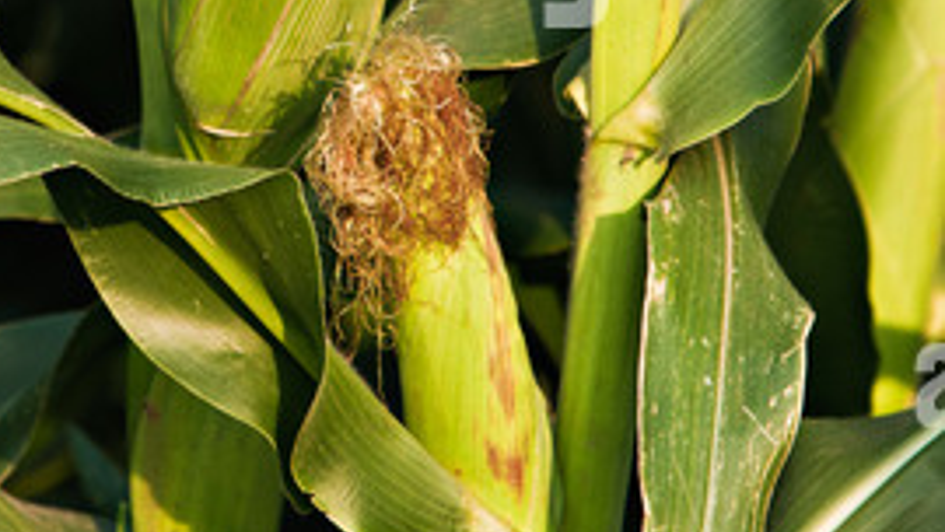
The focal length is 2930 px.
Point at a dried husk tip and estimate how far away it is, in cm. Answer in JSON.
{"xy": [397, 176], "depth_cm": 91.3}
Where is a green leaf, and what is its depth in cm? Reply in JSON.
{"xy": [708, 435], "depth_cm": 93.8}
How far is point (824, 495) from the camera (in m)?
1.02
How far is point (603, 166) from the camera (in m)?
0.96
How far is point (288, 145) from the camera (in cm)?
94.9
